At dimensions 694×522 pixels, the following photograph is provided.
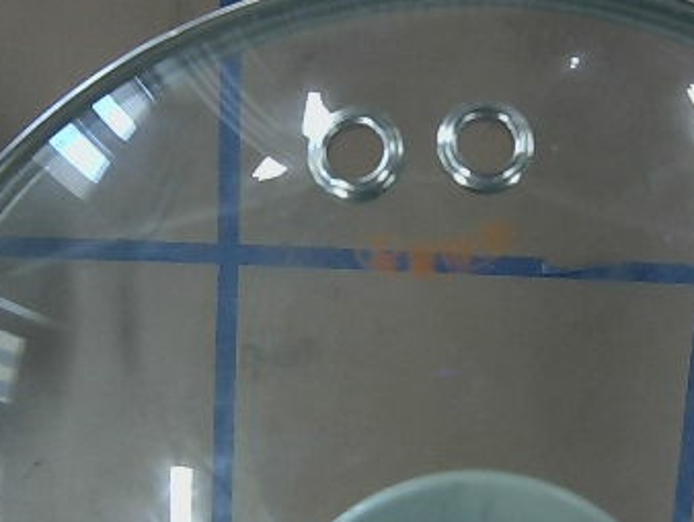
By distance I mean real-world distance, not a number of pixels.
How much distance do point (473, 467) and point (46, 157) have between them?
32.7cm

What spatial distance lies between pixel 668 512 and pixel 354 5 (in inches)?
14.93

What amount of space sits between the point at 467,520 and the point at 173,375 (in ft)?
1.038

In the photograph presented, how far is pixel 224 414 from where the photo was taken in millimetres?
447

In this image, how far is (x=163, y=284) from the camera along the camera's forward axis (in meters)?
0.451

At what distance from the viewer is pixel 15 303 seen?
7.56 inches

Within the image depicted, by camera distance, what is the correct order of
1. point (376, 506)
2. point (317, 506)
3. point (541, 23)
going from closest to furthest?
point (376, 506) → point (541, 23) → point (317, 506)

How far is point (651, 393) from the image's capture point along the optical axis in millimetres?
464

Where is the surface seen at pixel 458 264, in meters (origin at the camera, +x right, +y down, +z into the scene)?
(0.054, 0.001, 0.452)

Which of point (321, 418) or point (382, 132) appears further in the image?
point (321, 418)

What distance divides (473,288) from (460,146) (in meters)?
0.246

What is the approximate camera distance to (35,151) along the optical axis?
178 millimetres

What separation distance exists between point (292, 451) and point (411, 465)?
0.058m

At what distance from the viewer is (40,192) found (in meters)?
0.183

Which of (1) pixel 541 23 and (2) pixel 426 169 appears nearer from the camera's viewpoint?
(1) pixel 541 23

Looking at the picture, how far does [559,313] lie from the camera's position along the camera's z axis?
0.457m

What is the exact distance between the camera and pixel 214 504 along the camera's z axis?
40.7 cm

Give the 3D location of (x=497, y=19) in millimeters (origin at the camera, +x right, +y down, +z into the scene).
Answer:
(29, -46, 181)

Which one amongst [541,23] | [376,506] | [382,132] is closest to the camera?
[376,506]

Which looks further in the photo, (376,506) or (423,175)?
(423,175)

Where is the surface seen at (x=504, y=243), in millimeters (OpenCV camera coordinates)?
(76, -8, 454)

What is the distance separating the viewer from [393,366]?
458 mm
